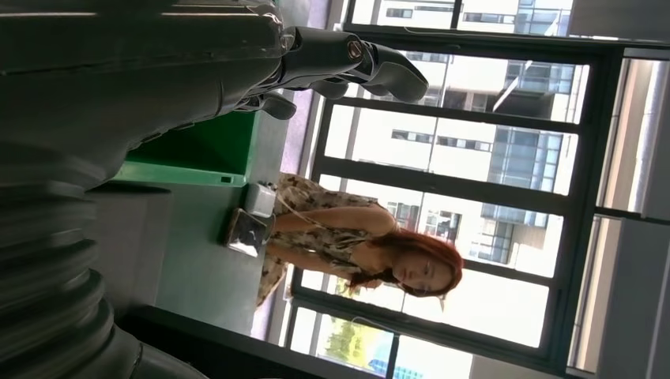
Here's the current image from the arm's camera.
Query: The spot at pixel (351, 334) closer than the spot at pixel (317, 226)?
Result: Nope.
Query: Work out how far the spot at pixel (510, 120) is from the camera's viewpoint. Tell me briefly.
Result: 3.00 m.
Query: Which one is closer up, the spot at pixel (422, 61) or the spot at pixel (377, 279)? Tell me briefly.
Result: Closer: the spot at pixel (377, 279)
